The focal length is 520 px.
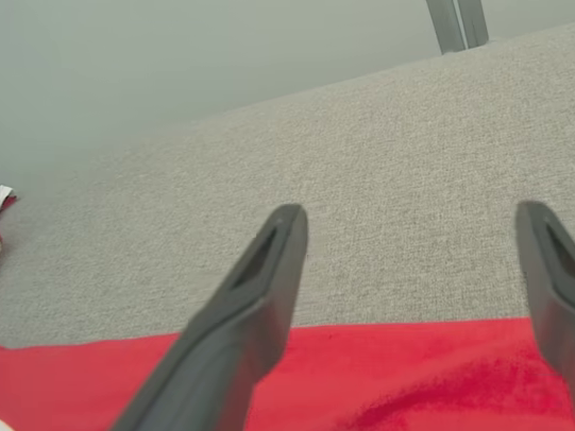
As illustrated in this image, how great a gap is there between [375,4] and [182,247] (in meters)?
0.519

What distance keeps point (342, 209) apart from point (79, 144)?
849 millimetres

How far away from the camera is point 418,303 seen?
0.249 meters

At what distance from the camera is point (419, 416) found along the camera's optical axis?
0.185 metres

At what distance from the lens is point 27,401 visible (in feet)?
1.014

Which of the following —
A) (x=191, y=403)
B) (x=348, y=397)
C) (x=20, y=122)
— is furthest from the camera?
(x=20, y=122)

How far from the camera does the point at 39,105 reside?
3.322ft

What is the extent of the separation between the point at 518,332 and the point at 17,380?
27.4 cm

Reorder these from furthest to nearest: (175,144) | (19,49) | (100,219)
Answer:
(19,49), (175,144), (100,219)

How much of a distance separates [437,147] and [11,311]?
0.317 meters

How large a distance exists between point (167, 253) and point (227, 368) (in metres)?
0.308

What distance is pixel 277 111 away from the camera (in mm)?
502

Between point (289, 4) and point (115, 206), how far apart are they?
446mm

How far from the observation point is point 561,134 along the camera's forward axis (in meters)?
0.289

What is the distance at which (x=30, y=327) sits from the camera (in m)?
0.385

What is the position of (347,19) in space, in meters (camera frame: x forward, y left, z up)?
(0.756, -0.086, 0.289)

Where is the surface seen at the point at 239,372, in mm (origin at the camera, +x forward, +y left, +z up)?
(77, 6, -22)

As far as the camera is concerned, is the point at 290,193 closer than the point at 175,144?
Yes

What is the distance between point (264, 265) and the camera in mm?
92

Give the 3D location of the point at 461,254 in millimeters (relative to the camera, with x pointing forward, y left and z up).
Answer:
(257, -88, -20)

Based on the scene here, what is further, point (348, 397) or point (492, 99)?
point (492, 99)

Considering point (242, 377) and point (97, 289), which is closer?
point (242, 377)

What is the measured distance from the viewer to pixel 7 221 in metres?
0.553
